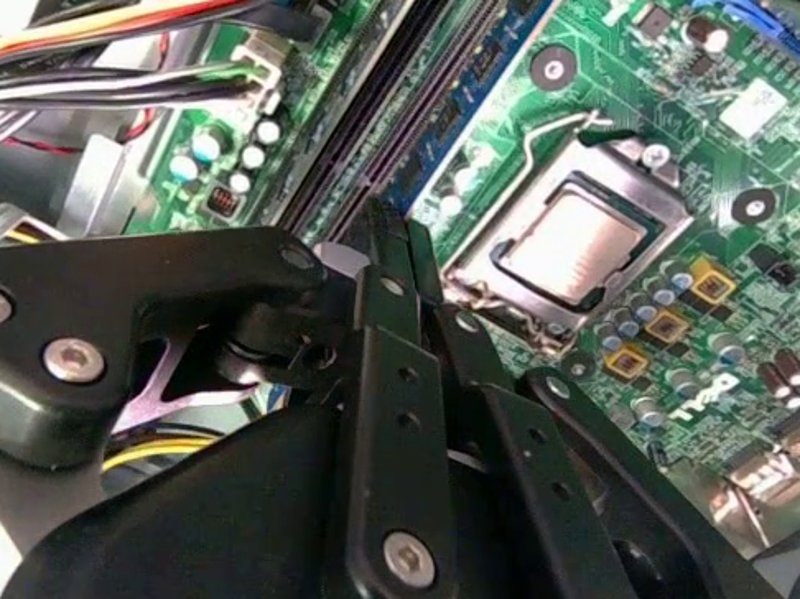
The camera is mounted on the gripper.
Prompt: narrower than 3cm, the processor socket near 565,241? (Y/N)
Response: N

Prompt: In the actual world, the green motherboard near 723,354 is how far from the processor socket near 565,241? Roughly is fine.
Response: 7cm

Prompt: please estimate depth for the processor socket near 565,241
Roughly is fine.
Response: 19cm

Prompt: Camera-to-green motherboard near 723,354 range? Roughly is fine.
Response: 21cm

